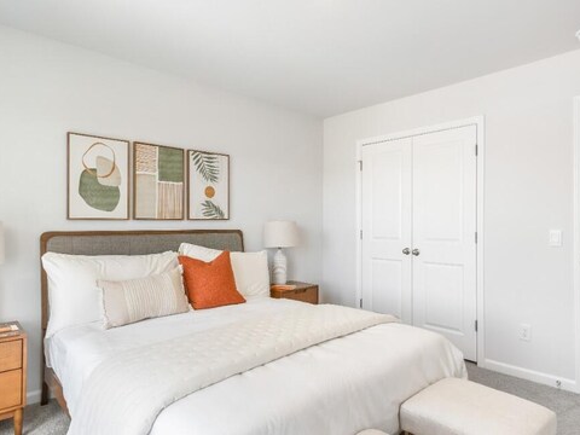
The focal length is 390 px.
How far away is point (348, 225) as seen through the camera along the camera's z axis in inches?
172

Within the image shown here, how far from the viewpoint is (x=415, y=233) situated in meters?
3.77

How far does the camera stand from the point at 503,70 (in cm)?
314

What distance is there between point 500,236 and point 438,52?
60.8 inches

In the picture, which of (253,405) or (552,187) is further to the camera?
(552,187)

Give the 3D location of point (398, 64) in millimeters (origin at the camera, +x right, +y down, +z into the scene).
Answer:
(854, -1201, 3065)

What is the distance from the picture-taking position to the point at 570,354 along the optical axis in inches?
110

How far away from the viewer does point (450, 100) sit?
349 centimetres

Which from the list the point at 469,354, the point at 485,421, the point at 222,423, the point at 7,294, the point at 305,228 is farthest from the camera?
the point at 305,228

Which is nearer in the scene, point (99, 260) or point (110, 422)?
point (110, 422)

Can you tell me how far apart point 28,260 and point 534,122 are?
3758 mm

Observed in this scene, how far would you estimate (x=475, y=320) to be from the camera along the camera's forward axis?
3328 millimetres

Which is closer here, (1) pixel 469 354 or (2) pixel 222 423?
(2) pixel 222 423

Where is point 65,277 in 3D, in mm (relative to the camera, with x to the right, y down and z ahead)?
(-1342, 360, 2420)

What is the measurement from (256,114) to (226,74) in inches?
27.8

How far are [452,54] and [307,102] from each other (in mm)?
1552

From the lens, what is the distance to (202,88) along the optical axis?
3556 millimetres

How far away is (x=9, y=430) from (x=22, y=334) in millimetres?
604

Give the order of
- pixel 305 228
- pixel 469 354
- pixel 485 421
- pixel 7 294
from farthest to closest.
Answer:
pixel 305 228, pixel 469 354, pixel 7 294, pixel 485 421

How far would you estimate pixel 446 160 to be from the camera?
3.53 metres

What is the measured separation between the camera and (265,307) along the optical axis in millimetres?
2778

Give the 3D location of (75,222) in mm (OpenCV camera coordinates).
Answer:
(-1520, 39, 2863)

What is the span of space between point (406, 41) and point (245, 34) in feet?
3.59
